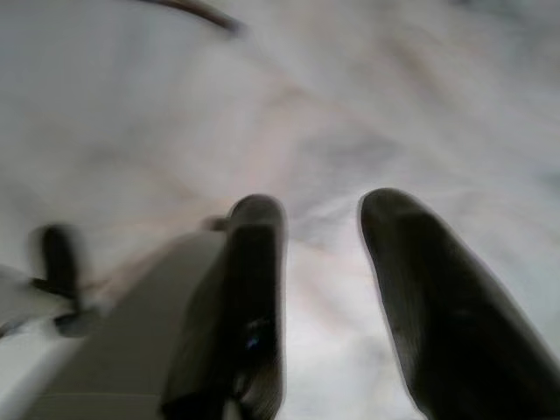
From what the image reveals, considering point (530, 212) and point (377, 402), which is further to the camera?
point (530, 212)

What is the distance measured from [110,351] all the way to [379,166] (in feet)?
2.04

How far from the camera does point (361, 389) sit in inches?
24.27

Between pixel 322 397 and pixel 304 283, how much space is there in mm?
202

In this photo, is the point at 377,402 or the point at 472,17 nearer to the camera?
the point at 377,402

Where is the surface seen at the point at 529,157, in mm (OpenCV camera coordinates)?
(520, -100, 734)

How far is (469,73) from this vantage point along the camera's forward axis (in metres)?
0.73

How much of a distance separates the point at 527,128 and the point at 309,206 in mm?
511

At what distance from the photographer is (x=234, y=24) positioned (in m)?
0.63

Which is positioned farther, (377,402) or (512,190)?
(512,190)

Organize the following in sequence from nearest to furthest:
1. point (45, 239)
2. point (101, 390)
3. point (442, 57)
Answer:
point (101, 390), point (45, 239), point (442, 57)

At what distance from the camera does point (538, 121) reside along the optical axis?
2.428ft

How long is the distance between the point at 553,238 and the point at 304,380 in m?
0.58

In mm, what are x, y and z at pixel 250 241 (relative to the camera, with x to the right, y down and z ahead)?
(-6, 6, 65)

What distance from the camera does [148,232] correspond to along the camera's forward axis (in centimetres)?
59.9

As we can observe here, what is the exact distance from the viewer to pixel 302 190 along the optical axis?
2.013 feet

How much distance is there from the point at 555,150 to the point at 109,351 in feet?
3.02

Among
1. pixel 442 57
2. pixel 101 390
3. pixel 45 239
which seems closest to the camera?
pixel 101 390

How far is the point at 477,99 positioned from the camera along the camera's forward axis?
0.73 metres

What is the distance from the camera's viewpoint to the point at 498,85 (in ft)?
2.41

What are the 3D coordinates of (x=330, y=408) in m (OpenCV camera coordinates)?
(0.085, 0.353, 0.611)

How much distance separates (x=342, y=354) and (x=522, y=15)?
78.5 cm

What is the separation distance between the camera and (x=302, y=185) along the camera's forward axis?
0.61 m
